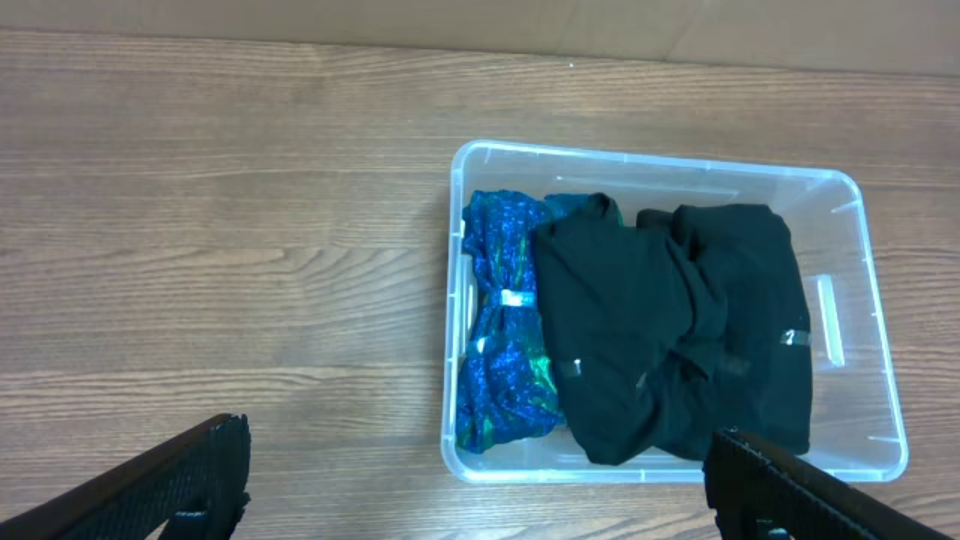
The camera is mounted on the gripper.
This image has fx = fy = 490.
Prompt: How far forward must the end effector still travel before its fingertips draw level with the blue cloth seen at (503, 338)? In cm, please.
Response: 26.0

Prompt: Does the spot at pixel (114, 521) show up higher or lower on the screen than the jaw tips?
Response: lower

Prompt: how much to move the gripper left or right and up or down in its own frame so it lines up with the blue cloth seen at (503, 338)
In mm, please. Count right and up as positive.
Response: 16, -150

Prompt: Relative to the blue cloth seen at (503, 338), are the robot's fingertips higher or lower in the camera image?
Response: lower

